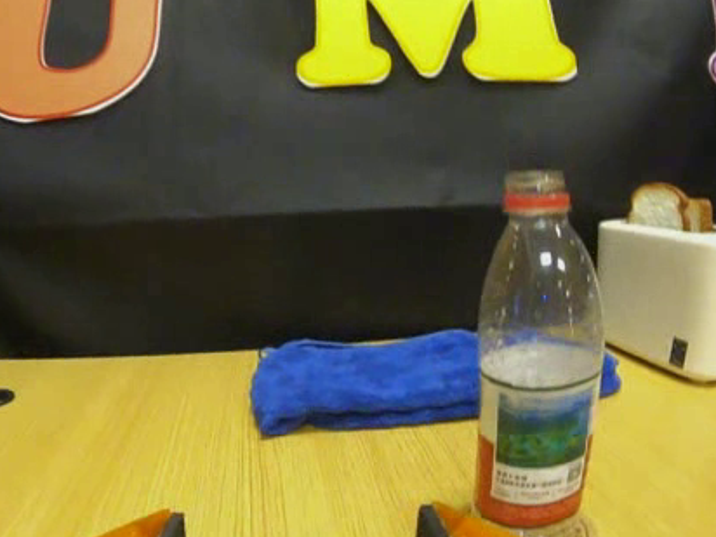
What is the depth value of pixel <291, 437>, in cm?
41.4 cm
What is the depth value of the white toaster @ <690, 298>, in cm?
45.5 cm
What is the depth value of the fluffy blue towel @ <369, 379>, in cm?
46.3 cm
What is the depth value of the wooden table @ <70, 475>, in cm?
33.3 cm
